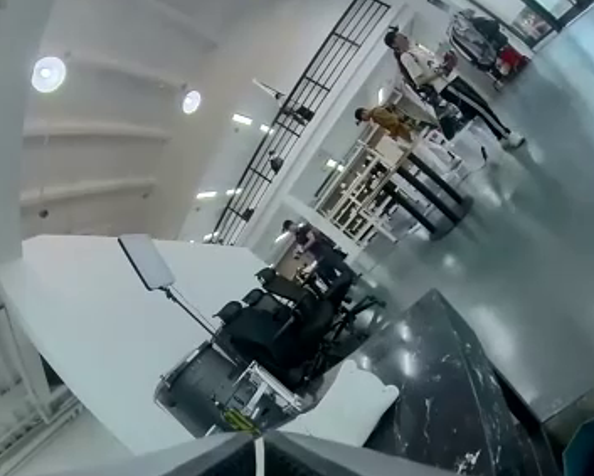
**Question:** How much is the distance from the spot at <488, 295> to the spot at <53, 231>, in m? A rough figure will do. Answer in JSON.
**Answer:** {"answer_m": 7.7}

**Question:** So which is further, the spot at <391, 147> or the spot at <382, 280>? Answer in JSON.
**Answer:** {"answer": "spot at <382, 280>"}

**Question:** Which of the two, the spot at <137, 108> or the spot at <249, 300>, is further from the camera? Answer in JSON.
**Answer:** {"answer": "spot at <137, 108>"}

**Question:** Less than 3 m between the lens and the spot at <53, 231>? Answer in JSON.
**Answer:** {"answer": false}

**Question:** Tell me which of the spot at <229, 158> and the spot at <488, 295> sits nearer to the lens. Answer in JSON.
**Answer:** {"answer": "spot at <488, 295>"}

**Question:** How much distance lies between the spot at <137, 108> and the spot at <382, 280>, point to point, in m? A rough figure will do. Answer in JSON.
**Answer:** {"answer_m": 6.5}

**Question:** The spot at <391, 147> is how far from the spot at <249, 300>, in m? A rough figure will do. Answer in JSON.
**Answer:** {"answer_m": 2.3}

